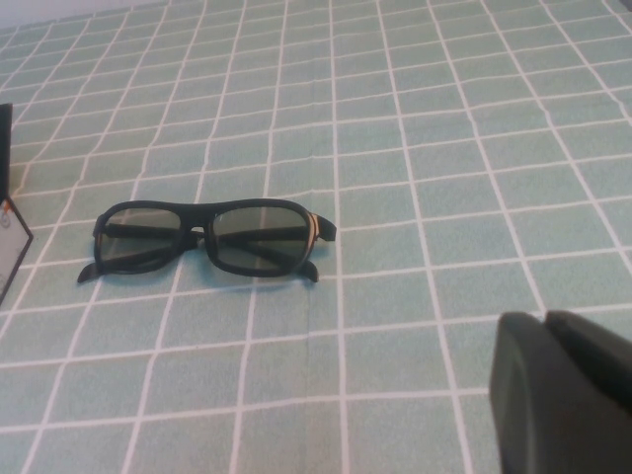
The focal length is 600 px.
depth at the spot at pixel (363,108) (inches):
18.8
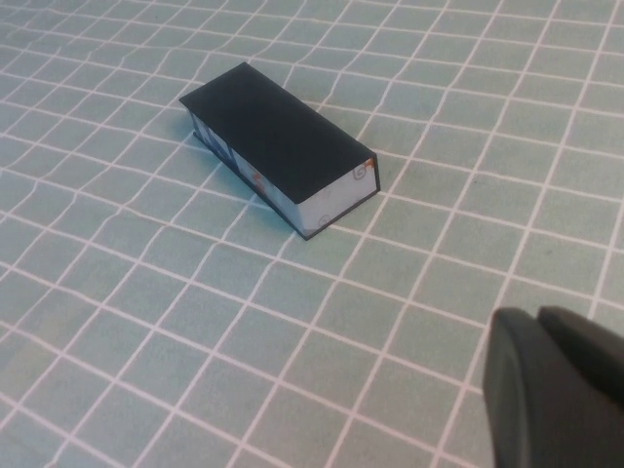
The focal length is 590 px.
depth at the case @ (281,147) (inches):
16.9
